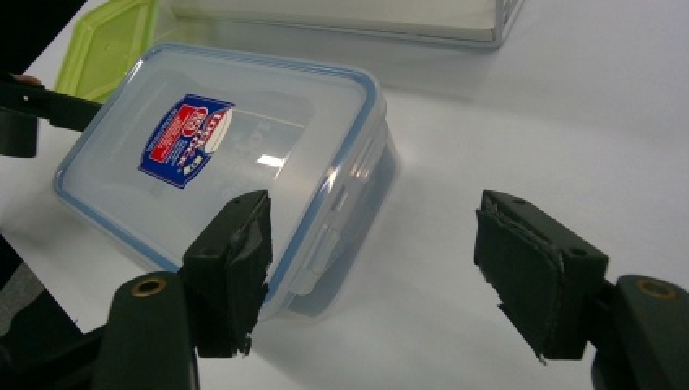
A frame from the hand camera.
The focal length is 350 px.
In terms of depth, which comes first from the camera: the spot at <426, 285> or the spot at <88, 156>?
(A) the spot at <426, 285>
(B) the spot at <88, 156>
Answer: A
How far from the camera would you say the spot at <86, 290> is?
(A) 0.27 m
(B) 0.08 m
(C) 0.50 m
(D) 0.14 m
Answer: A
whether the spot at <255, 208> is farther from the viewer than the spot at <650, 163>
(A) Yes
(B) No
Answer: B
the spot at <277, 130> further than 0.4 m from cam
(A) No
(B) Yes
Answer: A
